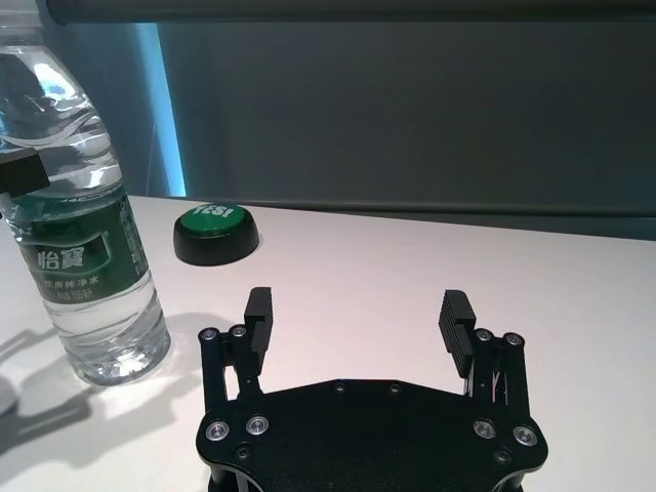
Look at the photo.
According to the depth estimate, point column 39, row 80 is 7.4 inches from the camera.
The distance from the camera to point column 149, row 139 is 37.5 inches.
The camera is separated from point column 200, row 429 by 4.0 inches.
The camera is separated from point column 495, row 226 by 33.0 inches.
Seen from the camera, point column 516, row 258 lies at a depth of 15.8 inches.
